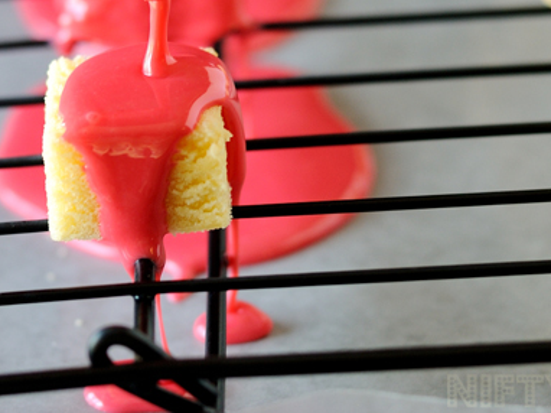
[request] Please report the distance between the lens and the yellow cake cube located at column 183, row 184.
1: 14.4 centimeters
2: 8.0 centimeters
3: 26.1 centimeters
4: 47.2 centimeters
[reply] 3
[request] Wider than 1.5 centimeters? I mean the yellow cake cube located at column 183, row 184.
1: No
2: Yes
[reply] 2
